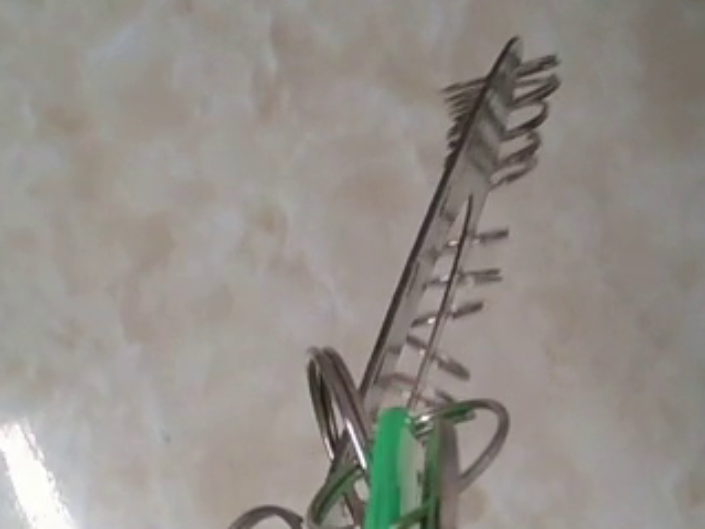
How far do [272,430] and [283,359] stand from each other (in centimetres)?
3.3

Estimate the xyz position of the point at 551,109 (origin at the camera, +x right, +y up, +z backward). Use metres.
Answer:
(0.095, 0.073, -0.415)

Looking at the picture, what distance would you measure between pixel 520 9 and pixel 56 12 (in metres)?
0.23

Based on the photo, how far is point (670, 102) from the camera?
40.9 cm

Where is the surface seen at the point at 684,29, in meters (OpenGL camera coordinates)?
(0.159, 0.112, -0.418)

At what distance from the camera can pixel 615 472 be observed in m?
0.37

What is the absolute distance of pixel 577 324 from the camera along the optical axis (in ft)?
1.27

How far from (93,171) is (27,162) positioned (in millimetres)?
34

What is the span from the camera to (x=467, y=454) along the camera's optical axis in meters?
0.38

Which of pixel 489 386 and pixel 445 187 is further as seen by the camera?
pixel 445 187

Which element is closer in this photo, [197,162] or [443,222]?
[443,222]

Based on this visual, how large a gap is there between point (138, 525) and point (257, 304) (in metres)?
0.11

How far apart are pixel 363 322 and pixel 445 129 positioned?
10.0 centimetres

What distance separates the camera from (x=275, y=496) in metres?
0.39

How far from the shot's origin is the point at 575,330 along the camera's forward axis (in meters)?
0.39

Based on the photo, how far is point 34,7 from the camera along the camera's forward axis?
1.511 feet

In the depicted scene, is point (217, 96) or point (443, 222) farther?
point (217, 96)

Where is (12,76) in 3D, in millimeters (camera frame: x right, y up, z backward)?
(-170, 93, -452)

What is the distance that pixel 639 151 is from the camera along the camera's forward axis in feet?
1.33

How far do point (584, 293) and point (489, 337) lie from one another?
0.157ft

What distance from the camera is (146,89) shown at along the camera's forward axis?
0.44 m
